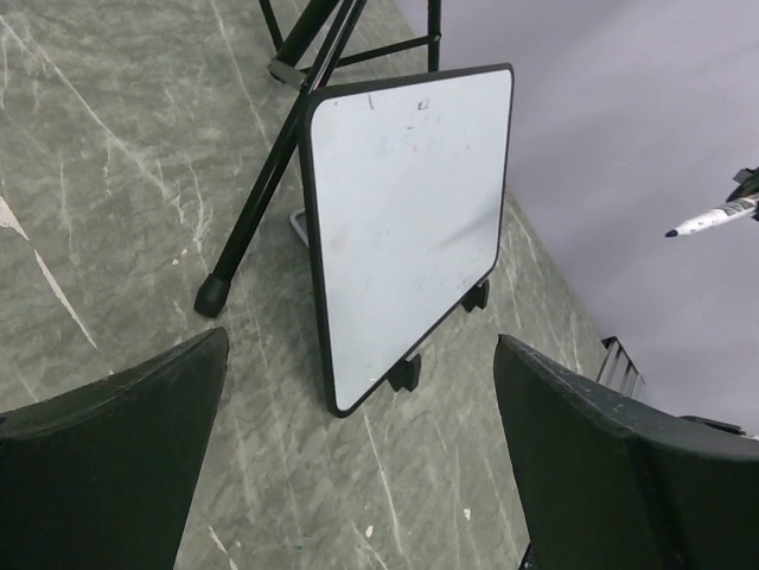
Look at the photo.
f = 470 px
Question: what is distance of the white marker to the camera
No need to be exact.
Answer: 255 mm, roughly.

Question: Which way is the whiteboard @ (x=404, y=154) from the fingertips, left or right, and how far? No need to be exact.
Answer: It's 21 mm to the right.

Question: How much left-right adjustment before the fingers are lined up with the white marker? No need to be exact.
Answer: My estimate is 208 mm to the right.

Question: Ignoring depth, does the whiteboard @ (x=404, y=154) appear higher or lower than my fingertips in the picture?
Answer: The whiteboard @ (x=404, y=154) is higher in the picture.

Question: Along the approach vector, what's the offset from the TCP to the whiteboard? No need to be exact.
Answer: About 180 mm, forward only.

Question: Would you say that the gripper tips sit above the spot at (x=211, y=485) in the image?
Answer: Yes.

